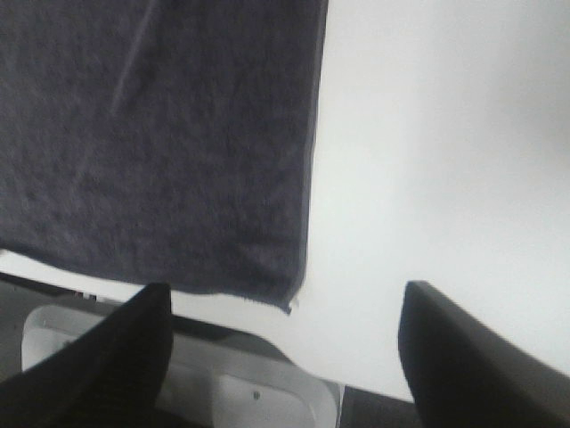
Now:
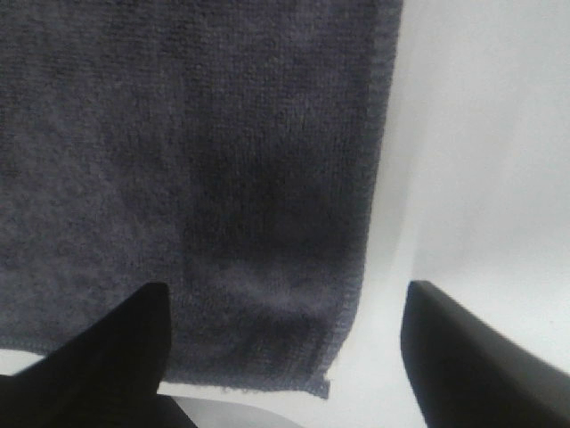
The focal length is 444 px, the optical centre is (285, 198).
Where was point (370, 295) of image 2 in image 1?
[312, 280]
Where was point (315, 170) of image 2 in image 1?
[286, 215]
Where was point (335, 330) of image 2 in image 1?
[295, 295]
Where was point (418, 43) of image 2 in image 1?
[320, 169]
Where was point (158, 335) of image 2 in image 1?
on the gripper
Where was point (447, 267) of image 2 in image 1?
[345, 266]
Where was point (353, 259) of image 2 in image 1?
[303, 258]
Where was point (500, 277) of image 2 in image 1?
[369, 273]
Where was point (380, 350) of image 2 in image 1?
[320, 315]
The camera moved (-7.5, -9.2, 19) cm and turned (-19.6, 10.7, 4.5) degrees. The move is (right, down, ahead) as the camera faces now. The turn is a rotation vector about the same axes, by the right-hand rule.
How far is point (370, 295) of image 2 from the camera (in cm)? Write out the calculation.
In image 1: (312, 280)
Lens distortion: small
Corrected for the turn = (312, 280) rotated by (19.6, -10.7, -4.5) degrees = (228, 127)
Shift in y = 127 - 295 = -168 px
Pixels from centre = 127 - 198 = -71 px
Depth = (focal length * move down - pixels from centre * move ahead) / shift = (444 * (-9.2) - (-71) * 19) / (-168) = (-4084.8 - (-1349)) / (-168) = -2735.8 / (-168) = 16.3 cm
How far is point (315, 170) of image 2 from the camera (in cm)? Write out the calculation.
In image 1: (286, 215)
Lens distortion: small
Corrected for the turn = (286, 215) rotated by (19.6, -10.7, -4.5) degrees = (195, 61)
Shift in x = 195 - 315 = -120 px
Pixels from centre = 195 - 285 = -90 px
Depth = (focal length * move right - pixels from centre * move ahead) / shift = (444 * (-7.5) - (-90) * 19) / (-120) = (-3330 - (-1710)) / (-120) = -1620 / (-120) = 13.5 cm
